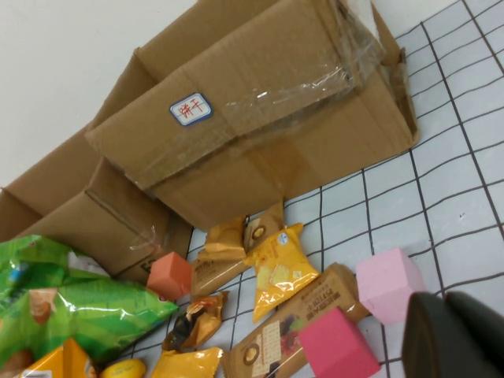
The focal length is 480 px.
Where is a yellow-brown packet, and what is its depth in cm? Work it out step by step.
Position in the image: (268, 224)
Endpoints: (244, 240), (282, 213)
Apparent span = sqrt((282 - 244)^2 + (240 - 213)^2) = 47 px
Actual span: about 4.9 cm
Distance = focal length * actual span / apparent span = 480 * 4.9 / 47 = 50.0 cm
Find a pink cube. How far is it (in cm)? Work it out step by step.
Position in the image: (389, 277)
Endpoints: (379, 253), (401, 320)
Apparent span = sqrt((401 - 379)^2 + (320 - 253)^2) = 71 px
Actual span: about 5.0 cm
Distance = focal length * actual span / apparent span = 480 * 5.0 / 71 = 33.8 cm
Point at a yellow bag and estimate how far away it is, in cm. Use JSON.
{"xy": [284, 271], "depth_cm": 41.8}
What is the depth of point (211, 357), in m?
0.421
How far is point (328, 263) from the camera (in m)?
0.427
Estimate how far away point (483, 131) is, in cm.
41.3
